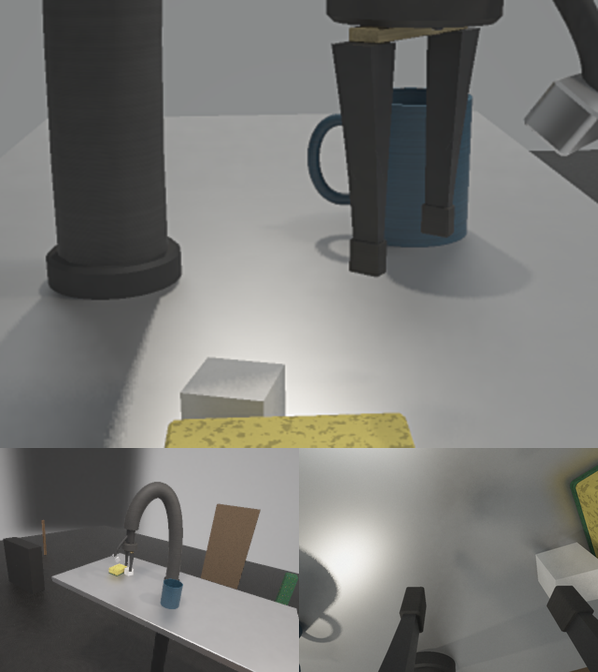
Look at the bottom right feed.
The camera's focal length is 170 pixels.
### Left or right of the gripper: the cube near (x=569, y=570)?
right

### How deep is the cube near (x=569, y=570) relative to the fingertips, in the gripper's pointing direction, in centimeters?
4.7 centimeters

